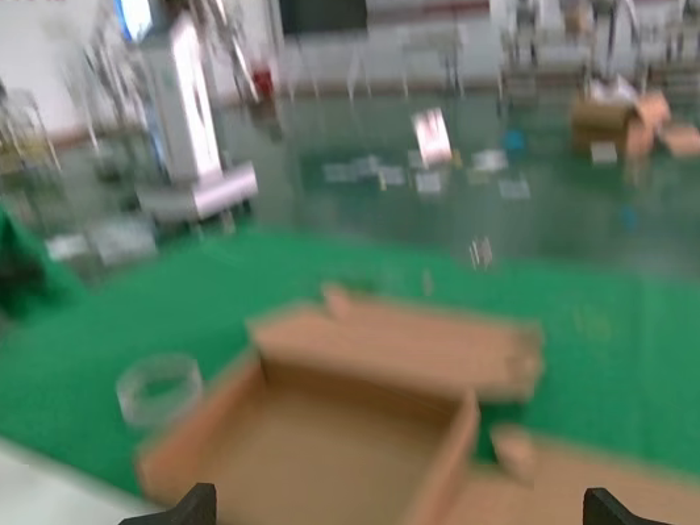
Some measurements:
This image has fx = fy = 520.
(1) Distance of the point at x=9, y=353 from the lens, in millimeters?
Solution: Approximately 700 mm
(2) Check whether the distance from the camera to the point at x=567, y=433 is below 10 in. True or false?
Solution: False
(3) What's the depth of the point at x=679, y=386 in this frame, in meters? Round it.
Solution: Approximately 0.52 m
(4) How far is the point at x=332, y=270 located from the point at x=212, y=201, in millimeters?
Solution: Approximately 2559 mm
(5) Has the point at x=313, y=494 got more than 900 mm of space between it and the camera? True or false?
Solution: False
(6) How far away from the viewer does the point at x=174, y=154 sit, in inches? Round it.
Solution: Approximately 130 in
